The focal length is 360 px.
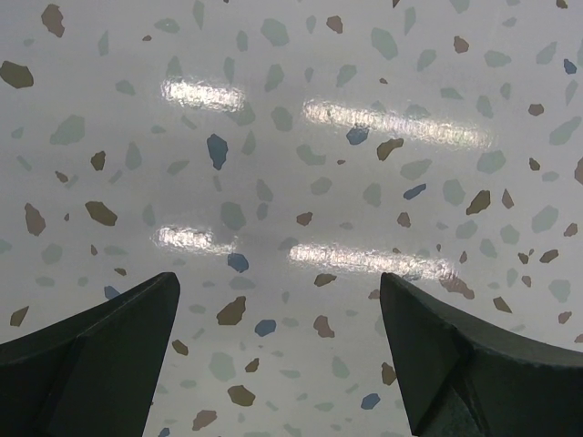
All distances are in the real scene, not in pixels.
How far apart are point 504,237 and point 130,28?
273mm

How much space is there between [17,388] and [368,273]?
20.7 cm

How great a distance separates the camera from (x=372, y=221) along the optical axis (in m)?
0.237

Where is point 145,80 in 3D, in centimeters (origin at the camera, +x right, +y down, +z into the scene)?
(-9.1, -8.4, 21.1)

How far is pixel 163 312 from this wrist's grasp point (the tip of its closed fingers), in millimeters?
46

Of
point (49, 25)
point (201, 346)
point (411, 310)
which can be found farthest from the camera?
point (201, 346)

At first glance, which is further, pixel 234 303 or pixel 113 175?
pixel 234 303

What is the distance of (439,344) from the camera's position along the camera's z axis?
3.48 inches

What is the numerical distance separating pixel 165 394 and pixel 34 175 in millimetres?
172

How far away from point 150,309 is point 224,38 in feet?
0.541

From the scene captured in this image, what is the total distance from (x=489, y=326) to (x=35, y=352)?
0.103 meters

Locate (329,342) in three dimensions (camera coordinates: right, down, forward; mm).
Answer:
(23, 87, 253)

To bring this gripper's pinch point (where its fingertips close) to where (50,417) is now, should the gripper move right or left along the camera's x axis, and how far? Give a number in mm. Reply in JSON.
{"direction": "left", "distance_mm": 41}

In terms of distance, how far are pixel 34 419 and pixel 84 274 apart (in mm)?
191

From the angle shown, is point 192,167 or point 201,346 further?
point 201,346

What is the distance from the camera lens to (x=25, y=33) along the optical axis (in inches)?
7.96

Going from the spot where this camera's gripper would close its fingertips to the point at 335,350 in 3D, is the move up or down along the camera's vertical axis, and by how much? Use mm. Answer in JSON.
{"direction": "down", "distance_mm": 69}

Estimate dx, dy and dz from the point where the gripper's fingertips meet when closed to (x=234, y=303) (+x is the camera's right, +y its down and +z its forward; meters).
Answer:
(-0.035, 0.032, 0.095)

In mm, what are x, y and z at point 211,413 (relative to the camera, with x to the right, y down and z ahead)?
(-63, 142, 260)

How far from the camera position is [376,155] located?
8.96 inches

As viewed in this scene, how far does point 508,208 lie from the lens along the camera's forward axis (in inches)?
9.46

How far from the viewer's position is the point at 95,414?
0.281 feet

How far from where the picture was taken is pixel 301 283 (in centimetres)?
24.3

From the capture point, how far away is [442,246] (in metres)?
0.243

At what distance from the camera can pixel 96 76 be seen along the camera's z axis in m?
0.209

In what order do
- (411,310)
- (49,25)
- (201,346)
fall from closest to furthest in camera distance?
(411,310), (49,25), (201,346)
